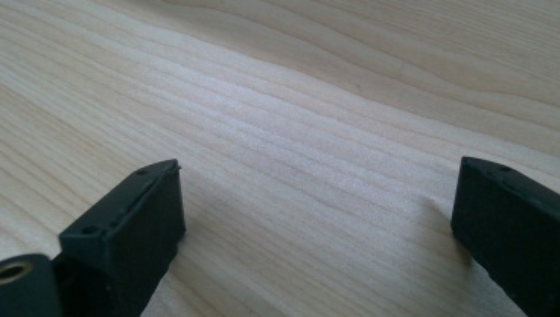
**Question:** nearer the camera? the surface at (449, 308) or the surface at (259, 35)
**Answer:** the surface at (449, 308)

**Question:** How far does the camera sit from the surface at (242, 154)?
**Answer:** approx. 114 mm

**Question:** Estimate the camera's range to the surface at (251, 195).
**Answer:** approx. 107 mm

